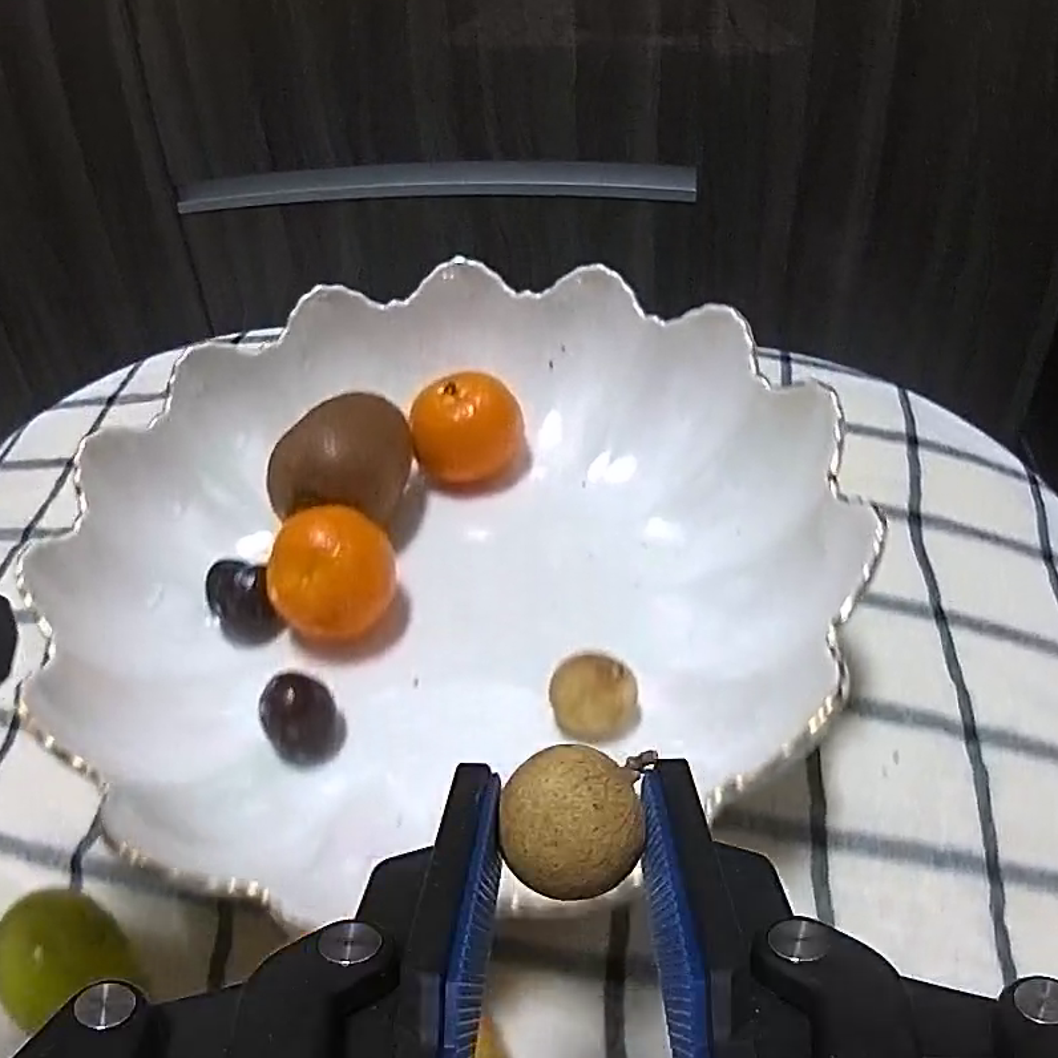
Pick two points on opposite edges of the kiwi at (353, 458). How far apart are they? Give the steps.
Physical size ≈ 5.4 cm
Edges: (271, 451), (413, 464)
Size in the image = √((413 - 271)² + (464 - 451)²) = 143 px
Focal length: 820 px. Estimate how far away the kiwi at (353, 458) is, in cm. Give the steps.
Depth = focal length × physical size / size in the image = 820 × 5.4 / 143 = 31.0 cm
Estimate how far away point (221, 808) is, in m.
0.231
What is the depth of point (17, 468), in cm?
37.8
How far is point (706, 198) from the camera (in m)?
0.748
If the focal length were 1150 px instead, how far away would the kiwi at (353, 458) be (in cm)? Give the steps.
Depth = focal length × physical size / size in the image = 1150 × 5.4 / 143 = 43.4 cm
